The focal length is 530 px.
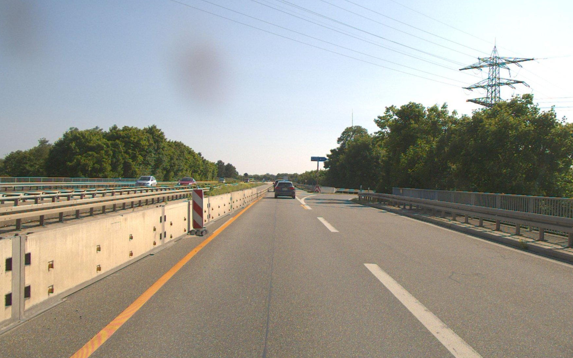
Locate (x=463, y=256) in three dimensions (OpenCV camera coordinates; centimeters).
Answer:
(359, 150, 1069)

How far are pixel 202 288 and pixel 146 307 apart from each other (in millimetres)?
1206

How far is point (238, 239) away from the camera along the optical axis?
13.3 meters

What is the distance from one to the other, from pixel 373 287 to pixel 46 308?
425cm

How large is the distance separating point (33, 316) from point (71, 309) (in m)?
0.41

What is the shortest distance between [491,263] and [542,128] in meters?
19.1

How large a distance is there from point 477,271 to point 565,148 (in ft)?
70.5

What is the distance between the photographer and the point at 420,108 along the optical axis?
142 ft

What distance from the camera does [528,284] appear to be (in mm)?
7835

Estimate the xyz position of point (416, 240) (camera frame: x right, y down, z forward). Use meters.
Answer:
(3.40, 1.52, 13.74)

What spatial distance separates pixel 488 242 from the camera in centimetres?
1325

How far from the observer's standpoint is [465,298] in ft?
22.8

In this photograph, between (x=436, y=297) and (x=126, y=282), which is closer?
(x=436, y=297)

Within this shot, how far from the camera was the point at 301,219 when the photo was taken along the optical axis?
19955 mm

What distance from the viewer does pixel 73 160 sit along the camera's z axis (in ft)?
241

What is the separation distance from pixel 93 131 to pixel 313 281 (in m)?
77.5

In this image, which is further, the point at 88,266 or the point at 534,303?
the point at 88,266

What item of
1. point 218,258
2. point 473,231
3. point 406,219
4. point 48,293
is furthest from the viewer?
point 406,219

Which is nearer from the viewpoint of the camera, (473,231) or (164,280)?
(164,280)

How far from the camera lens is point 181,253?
10.8 m

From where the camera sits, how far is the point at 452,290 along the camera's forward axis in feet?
24.3

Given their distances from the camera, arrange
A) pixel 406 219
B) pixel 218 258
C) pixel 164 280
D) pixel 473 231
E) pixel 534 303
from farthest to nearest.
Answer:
pixel 406 219 → pixel 473 231 → pixel 218 258 → pixel 164 280 → pixel 534 303

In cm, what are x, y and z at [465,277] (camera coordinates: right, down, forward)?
(286, 150, 842)
